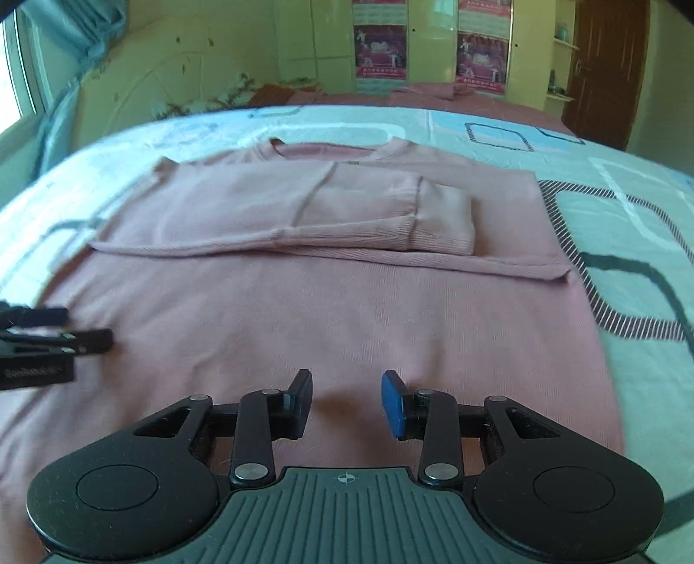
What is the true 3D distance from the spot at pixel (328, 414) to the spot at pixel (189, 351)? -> approximately 9.9 cm
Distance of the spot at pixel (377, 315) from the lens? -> approximately 20.3 cm
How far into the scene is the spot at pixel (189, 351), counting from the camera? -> approximately 18.8 cm
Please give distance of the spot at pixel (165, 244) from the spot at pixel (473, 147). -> approximately 41.1 cm
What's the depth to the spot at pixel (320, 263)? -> approximately 24.0 cm
